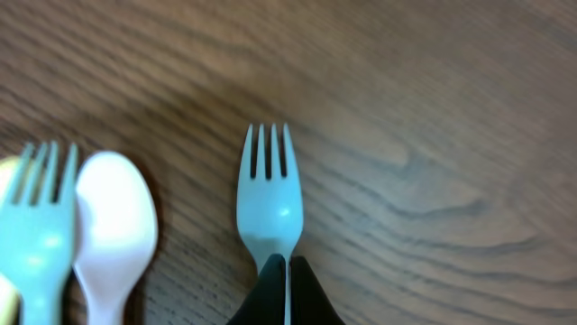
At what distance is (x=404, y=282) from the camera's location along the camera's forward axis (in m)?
0.124

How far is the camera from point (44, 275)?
105 mm

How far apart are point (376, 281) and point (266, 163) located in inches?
2.68

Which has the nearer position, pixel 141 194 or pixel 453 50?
pixel 141 194

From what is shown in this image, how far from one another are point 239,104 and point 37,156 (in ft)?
0.277

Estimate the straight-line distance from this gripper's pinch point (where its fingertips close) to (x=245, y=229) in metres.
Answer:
0.025

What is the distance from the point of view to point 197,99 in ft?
0.409

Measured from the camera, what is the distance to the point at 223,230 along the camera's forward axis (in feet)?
0.399

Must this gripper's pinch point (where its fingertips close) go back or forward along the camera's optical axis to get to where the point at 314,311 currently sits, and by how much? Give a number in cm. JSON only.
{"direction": "back", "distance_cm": 3.5}

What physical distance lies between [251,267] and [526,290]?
12.1 centimetres

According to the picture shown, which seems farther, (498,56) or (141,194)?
(498,56)

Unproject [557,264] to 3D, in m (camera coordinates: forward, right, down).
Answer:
(0.129, 0.119, 0.044)

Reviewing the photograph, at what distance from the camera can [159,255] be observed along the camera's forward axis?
0.120 meters

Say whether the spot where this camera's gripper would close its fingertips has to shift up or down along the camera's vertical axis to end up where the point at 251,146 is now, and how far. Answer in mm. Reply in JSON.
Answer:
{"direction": "up", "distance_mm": 41}

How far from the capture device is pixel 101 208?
0.110m

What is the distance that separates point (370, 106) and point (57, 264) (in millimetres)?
137

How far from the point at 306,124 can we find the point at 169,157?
60 millimetres

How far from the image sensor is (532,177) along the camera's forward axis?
131mm

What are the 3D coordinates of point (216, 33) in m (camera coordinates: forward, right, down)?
(0.127, -0.032, -0.057)

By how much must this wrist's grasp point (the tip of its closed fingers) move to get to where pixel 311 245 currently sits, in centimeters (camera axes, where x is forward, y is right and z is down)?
(2.8, 1.0, 0.1)

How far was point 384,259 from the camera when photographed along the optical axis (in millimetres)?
125

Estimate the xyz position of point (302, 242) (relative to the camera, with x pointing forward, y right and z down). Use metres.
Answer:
(0.123, 0.005, 0.033)

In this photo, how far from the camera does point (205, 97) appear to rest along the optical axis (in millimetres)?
125

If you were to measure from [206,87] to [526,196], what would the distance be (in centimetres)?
15.0
